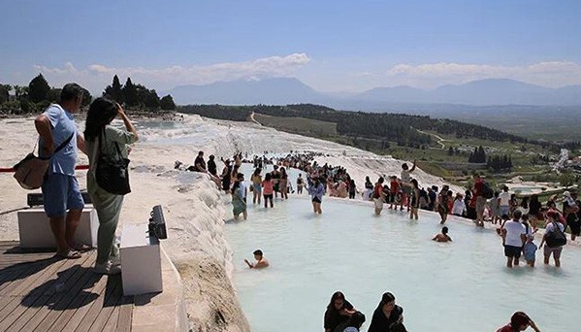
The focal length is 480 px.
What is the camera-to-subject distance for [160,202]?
9469mm

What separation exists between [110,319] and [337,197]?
43.4 ft

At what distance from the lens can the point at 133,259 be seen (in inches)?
163

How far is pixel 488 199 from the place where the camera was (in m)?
13.2

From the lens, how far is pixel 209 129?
4973cm

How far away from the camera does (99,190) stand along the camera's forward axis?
4.34 meters

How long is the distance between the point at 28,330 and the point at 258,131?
215ft

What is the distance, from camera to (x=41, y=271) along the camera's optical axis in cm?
471

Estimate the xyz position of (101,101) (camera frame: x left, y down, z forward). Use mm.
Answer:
(1680, -573, 4253)

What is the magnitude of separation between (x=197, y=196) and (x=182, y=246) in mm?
3841

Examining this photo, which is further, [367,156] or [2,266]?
[367,156]

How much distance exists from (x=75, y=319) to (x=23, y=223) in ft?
6.76

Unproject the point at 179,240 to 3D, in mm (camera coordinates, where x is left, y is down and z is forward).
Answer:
(1658, 1113, 7164)

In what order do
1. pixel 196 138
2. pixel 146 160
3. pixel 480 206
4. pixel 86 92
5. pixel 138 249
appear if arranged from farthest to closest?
pixel 196 138, pixel 146 160, pixel 480 206, pixel 86 92, pixel 138 249

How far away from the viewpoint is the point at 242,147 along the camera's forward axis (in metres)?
45.7

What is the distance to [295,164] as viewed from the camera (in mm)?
32030

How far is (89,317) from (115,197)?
112 cm

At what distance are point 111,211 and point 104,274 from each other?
66 centimetres

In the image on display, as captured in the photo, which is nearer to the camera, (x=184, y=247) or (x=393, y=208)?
(x=184, y=247)

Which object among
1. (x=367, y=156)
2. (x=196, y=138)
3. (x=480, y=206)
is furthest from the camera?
(x=367, y=156)

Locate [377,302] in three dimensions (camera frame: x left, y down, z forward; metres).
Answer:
(-1.49, 2.32, 8.10)

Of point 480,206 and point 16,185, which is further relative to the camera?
point 480,206

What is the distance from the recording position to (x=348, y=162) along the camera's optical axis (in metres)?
48.7
